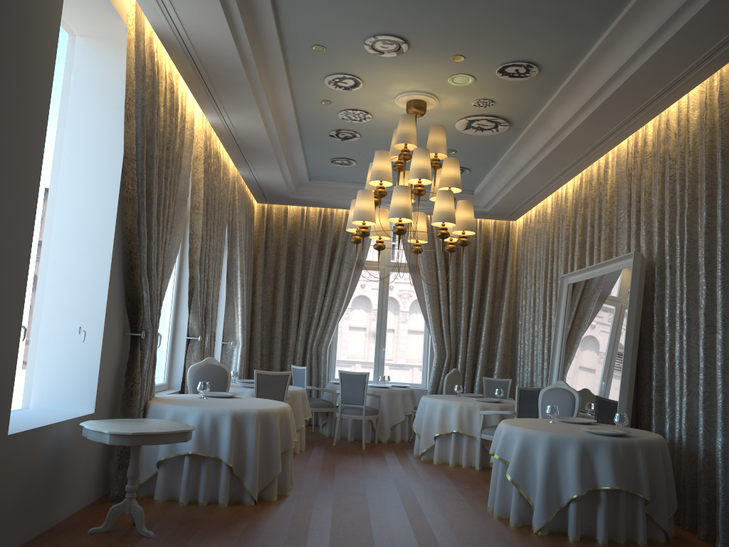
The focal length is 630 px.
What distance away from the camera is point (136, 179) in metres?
5.51

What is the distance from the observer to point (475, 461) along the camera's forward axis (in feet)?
27.0

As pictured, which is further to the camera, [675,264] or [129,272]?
[675,264]

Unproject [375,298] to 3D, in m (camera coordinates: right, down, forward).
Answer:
(0.33, 0.75, 18.76)

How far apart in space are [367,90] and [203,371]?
373 cm

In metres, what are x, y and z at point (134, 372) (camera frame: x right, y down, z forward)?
(-2.10, 0.91, 5.77)

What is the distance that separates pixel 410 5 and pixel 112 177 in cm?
295

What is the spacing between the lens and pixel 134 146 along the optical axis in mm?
5465

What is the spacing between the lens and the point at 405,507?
5.89m

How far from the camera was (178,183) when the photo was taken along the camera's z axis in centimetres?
684

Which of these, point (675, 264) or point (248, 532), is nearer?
point (248, 532)

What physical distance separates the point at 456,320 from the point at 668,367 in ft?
19.1

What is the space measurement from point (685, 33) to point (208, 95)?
4610 millimetres

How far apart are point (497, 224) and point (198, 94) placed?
694cm

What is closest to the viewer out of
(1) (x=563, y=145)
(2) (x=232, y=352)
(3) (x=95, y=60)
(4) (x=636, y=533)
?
(4) (x=636, y=533)

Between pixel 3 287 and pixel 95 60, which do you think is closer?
pixel 3 287

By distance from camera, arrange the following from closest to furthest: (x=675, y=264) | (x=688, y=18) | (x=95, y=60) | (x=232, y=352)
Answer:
(x=688, y=18) < (x=95, y=60) < (x=675, y=264) < (x=232, y=352)

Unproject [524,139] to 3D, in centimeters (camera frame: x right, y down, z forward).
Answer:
(207, -174, 819)

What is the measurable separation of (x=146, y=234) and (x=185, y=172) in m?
1.69

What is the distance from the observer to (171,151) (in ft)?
20.9

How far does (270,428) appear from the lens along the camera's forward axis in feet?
19.3

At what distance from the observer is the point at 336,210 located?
40.0ft

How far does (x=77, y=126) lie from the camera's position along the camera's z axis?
5.56 metres
